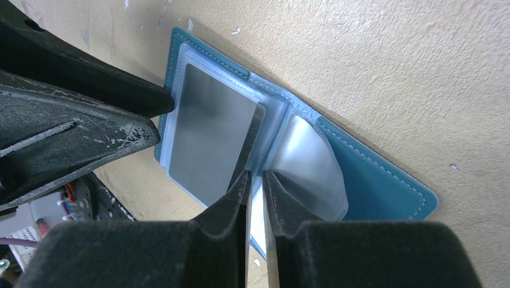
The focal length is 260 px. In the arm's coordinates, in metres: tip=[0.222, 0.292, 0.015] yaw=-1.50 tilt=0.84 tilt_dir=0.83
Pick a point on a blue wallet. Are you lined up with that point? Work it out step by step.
Blue wallet: at (224, 142)
Spot straight below the gripper: (265, 170)
Offset right in the picture ≈ -0.018 m
Offset up in the picture ≈ 0.017 m
Picture right, in the arm's axes = (cos(yaw), sin(yaw)) = (cos(-1.50), sin(-1.50)) = (0.071, -0.997)
Picture up, in the arm's axes = (-sin(yaw), cos(yaw)) = (0.997, 0.071)
Move = offset right * picture right + offset up * picture up = -0.018 * (0.071, -0.997) + 0.017 * (0.997, 0.071) = (0.016, 0.019) m
Target = tip + move = (0.222, 0.292) + (0.016, 0.019) = (0.238, 0.311) m
Length of the move = sqrt(0.016^2 + 0.019^2) = 0.025 m
Lined up (within 0.02 m)? 0.025 >= 0.02, so no
